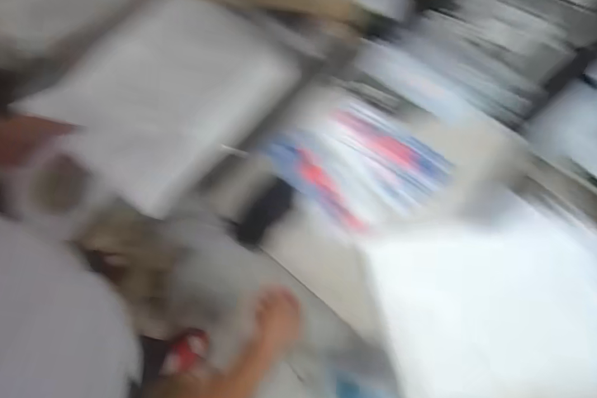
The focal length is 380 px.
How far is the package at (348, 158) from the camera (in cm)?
78.7
